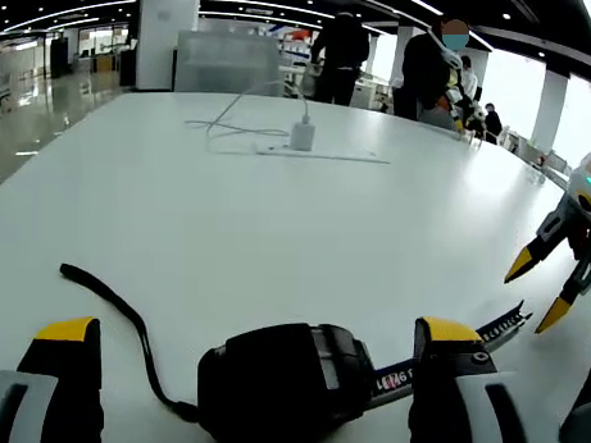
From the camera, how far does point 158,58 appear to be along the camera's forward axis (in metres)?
3.670

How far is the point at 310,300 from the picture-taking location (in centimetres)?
23.7

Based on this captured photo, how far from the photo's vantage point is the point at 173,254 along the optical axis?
0.247 m

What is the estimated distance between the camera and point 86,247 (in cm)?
21.8

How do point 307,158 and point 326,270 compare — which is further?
point 307,158

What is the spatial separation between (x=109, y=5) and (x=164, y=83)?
9.001 feet

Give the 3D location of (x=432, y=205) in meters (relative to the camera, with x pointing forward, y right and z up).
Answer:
(0.446, 0.249, 0.024)

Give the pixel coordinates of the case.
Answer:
(280, 387)

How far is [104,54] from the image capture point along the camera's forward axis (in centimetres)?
365.9

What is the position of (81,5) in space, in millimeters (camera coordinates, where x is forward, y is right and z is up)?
(2912, -4427, 4535)

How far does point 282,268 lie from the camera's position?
26.4 centimetres

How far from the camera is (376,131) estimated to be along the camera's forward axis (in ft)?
2.728

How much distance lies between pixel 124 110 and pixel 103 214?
1.840ft

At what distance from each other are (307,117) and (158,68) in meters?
4.789

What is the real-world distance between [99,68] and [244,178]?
229.52 inches

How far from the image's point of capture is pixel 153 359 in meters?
0.156

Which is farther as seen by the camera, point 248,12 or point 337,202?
point 248,12
